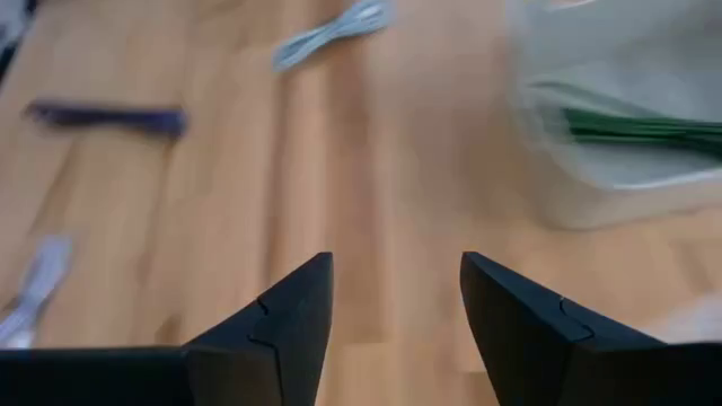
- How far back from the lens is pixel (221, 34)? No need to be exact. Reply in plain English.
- The z-distance from the camera to pixel (221, 34) is 36 cm.
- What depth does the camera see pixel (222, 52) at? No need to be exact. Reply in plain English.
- Pixel (222, 52) lies at roughly 35 cm from the camera.
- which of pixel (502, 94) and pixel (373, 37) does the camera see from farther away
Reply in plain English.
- Looking at pixel (502, 94) and pixel (373, 37), the one further back is pixel (373, 37).
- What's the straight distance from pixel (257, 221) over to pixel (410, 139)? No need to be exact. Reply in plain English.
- The direct distance between pixel (257, 221) and pixel (410, 139) works out to 13 cm.
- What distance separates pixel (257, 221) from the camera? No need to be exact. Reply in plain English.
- The depth of pixel (257, 221) is 27 cm.
